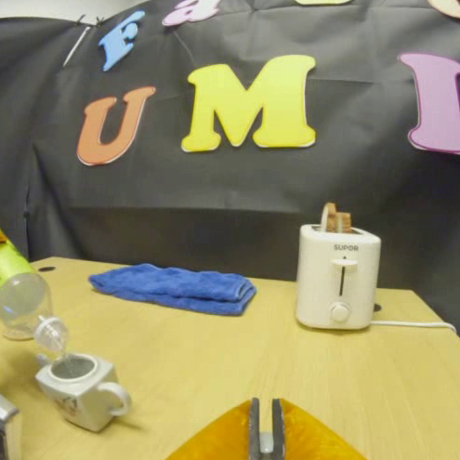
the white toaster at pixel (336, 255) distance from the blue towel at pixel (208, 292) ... 25.9 cm
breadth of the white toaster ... 12.5 cm
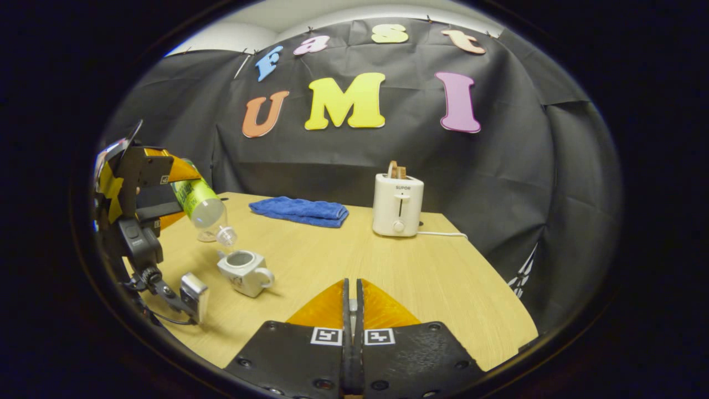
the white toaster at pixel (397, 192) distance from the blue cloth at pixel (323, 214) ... 24.7 cm
